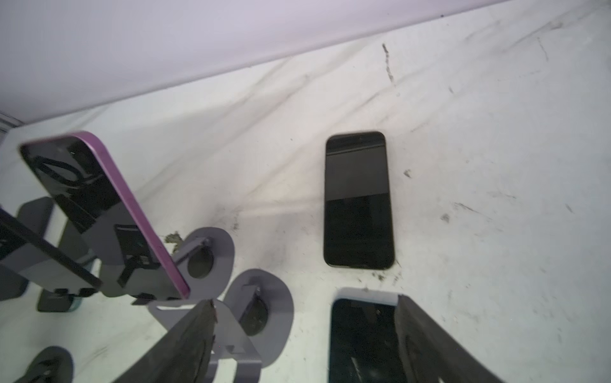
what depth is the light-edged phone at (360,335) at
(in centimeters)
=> That's 20 centimeters.
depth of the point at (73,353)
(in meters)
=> 0.26 meters.
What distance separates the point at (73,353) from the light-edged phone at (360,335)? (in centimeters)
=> I'd say 35 centimeters.
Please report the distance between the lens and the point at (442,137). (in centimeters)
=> It's about 25 centimeters away.
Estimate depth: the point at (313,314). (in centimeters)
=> I'd say 22 centimeters.
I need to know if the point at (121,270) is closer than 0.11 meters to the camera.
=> No
